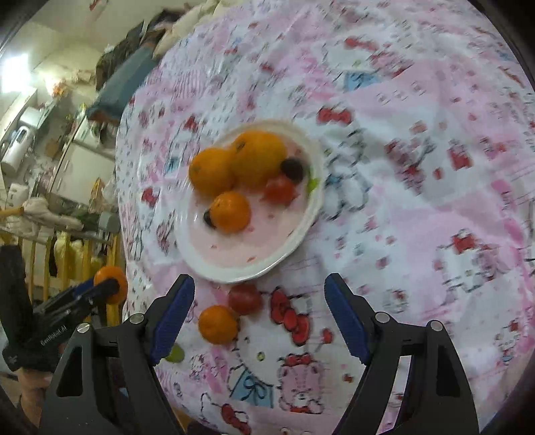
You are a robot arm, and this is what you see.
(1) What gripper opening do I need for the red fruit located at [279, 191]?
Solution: around 3.1 centimeters
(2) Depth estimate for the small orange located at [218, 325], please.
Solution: around 19.0 centimeters
